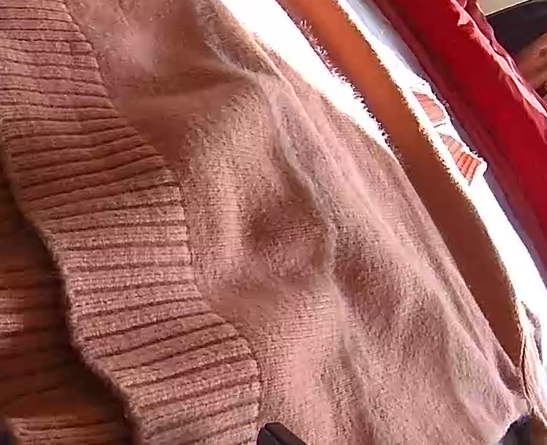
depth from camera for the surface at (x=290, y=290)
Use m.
0.224
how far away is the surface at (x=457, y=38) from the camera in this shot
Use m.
0.914
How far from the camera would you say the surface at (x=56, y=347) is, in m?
0.143
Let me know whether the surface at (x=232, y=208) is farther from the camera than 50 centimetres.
no
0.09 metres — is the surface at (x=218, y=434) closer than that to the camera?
no
